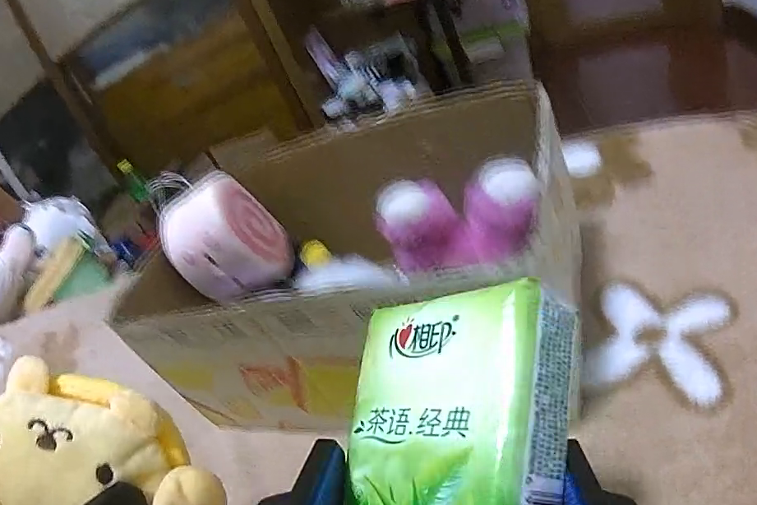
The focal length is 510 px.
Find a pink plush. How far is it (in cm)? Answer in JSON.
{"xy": [418, 220], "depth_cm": 18.2}
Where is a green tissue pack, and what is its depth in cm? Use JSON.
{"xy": [459, 413], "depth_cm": 10.1}
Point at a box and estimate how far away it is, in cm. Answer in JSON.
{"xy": [273, 360], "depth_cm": 23.0}
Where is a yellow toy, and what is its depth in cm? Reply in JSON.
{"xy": [39, 450], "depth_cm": 12.1}
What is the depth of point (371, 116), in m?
1.200
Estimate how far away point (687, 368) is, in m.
0.230
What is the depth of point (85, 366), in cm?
43.6
